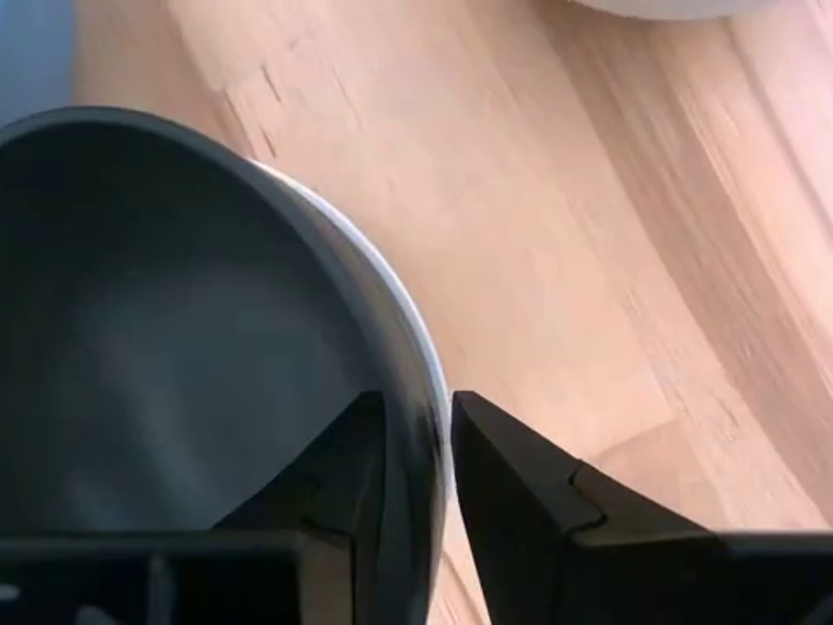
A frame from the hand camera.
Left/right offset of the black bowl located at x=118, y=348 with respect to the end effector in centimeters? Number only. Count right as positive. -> -8.4
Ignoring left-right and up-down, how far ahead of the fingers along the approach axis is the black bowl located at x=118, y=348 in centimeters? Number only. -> 5.3
